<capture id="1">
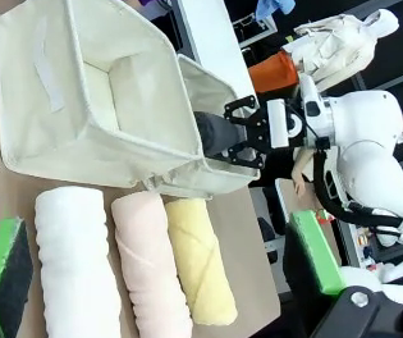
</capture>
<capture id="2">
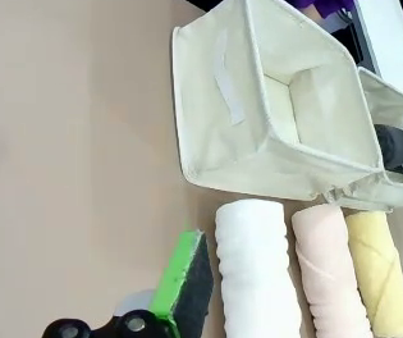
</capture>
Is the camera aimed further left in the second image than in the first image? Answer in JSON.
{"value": "yes"}
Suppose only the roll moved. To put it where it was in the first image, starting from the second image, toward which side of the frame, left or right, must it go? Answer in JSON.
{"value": "left"}
